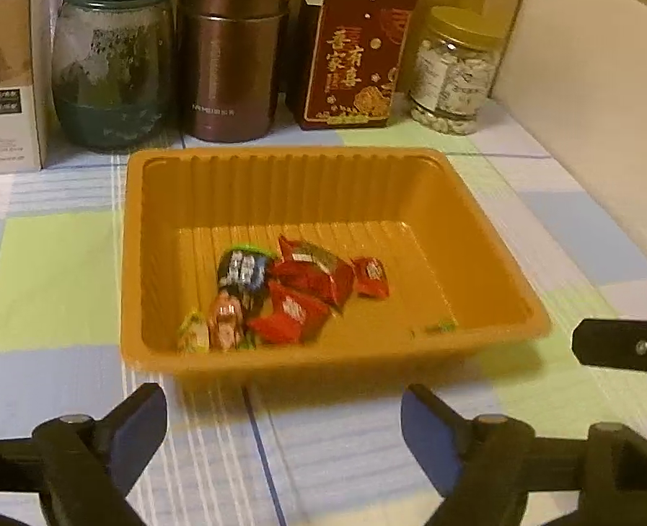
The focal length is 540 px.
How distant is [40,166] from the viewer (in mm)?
457

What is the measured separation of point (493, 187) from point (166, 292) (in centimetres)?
37.5

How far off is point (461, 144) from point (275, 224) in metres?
0.290

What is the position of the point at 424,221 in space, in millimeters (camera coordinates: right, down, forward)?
(89, -36, 468)

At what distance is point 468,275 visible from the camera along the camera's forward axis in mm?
410

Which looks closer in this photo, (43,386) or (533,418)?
(43,386)

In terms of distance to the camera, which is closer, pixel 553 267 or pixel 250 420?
pixel 250 420

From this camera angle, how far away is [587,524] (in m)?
0.061

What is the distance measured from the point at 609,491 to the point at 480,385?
0.316 meters

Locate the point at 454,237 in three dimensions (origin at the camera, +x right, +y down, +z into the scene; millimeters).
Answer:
(106, -21, 431)

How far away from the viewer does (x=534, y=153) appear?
650mm

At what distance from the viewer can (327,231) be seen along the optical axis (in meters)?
0.465

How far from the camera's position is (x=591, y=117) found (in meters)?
0.591

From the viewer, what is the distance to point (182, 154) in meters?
0.410

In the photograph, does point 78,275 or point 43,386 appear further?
point 78,275

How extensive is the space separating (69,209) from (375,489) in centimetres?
33.5

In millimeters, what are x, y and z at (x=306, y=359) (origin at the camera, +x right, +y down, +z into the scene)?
(-9, 52, 286)

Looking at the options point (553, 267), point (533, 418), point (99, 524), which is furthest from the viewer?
point (553, 267)

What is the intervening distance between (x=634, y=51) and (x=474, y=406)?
1.461 feet

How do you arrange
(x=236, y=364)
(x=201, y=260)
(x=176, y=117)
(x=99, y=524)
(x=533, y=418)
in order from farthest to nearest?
(x=176, y=117), (x=201, y=260), (x=533, y=418), (x=236, y=364), (x=99, y=524)

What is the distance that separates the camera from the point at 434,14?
574 mm

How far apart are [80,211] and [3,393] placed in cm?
18.8

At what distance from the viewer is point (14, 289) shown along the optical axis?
354mm
